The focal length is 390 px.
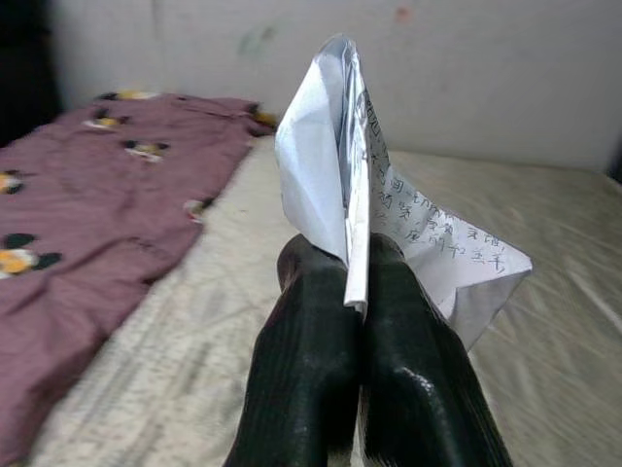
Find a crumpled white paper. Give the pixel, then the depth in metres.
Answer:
(362, 165), 0.081 metres

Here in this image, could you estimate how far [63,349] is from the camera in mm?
505

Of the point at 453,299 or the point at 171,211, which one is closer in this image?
the point at 453,299

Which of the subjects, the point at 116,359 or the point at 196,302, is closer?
the point at 116,359

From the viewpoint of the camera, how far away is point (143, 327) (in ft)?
1.939

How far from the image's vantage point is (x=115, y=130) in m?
1.119

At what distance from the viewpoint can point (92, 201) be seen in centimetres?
84.3

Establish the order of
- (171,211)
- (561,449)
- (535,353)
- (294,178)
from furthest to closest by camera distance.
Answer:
(171,211), (535,353), (561,449), (294,178)

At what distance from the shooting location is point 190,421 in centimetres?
47.3

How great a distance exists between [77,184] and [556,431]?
3.272 ft

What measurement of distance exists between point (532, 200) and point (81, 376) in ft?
3.385

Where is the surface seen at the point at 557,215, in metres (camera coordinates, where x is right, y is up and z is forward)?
(0.599, 0.041, 0.952)

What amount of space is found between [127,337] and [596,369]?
0.688m

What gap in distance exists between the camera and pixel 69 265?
662 mm

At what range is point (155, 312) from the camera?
0.617 metres

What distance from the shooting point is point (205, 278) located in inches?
27.11

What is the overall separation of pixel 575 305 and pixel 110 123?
4.064ft

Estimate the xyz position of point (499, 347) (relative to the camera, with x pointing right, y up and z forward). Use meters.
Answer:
(0.288, -0.176, 0.601)
